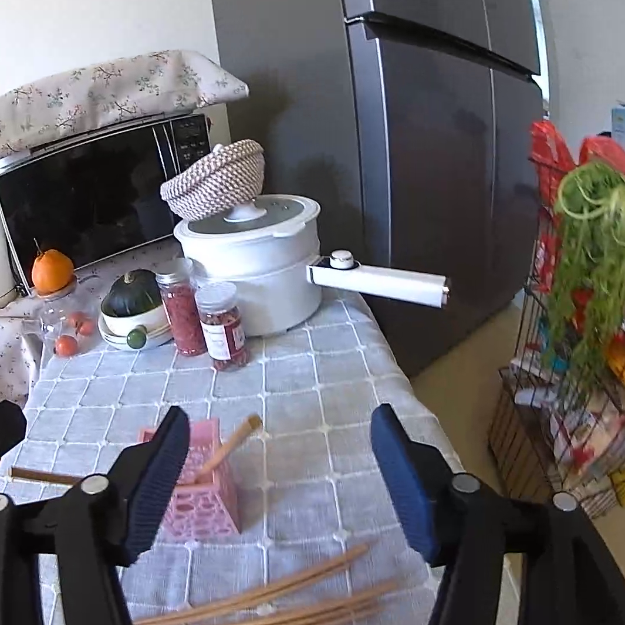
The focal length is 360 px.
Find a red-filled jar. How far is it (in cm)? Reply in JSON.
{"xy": [175, 275], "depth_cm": 50.4}
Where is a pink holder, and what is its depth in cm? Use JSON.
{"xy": [204, 508], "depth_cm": 27.6}
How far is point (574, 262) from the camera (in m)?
0.261
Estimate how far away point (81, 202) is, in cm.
60.0
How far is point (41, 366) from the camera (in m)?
0.613
